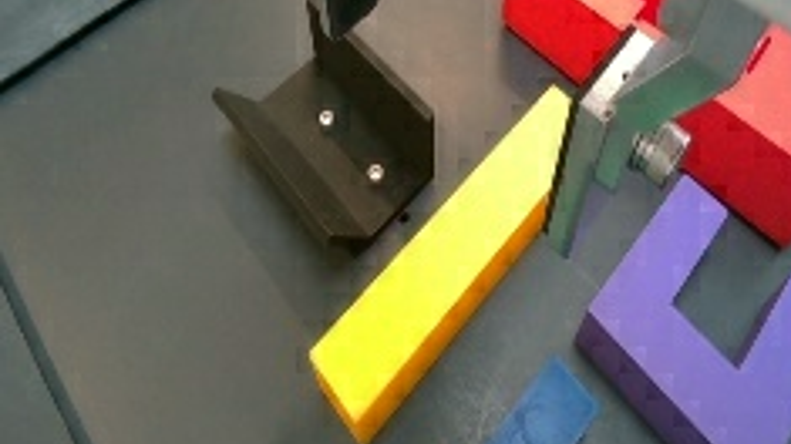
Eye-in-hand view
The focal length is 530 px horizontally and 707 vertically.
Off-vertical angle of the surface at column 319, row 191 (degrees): 40
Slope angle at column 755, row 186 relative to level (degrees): 90
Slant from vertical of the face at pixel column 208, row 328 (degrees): 90
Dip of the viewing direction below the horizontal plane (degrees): 57
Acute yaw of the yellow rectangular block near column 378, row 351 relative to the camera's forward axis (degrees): 51
